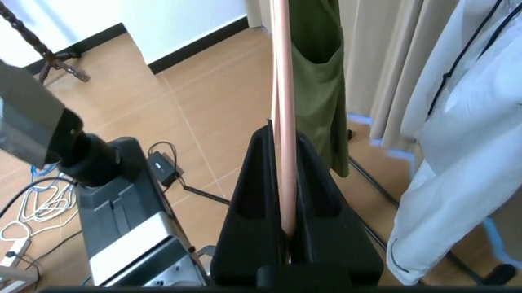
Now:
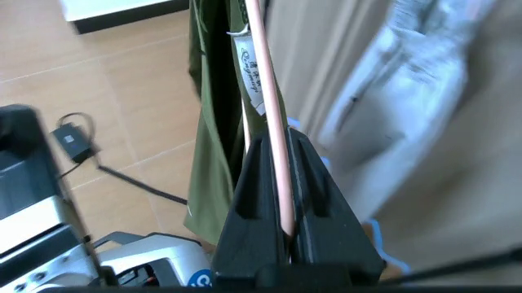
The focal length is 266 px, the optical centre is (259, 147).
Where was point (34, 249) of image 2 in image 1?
[151, 260]
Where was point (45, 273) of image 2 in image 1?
[163, 281]
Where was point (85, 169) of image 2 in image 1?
[174, 191]
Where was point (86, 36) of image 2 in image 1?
[159, 75]
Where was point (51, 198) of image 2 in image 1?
[159, 214]
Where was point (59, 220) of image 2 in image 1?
[168, 234]
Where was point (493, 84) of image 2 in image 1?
out of view
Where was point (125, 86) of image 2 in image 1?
[196, 112]
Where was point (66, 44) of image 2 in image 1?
[145, 85]
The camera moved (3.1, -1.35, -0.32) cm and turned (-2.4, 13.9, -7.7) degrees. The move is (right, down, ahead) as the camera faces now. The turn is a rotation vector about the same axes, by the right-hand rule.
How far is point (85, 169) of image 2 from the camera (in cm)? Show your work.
Match in image 1: (174, 191)
Lens distortion: small
Without the rotation = (174, 191) rotated by (2.4, -13.9, 7.7) degrees = (91, 166)
Shift in x = 91 - 85 = 6 px, too small to triangulate
Depth ≈ 119.6 cm
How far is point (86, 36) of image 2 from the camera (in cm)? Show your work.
Match in image 1: (159, 75)
Lens distortion: small
Without the rotation = (159, 75) rotated by (2.4, -13.9, 7.7) degrees = (88, 33)
Shift in y = 33 - 36 = -3 px, too small to triangulate
Depth ≈ 165.0 cm
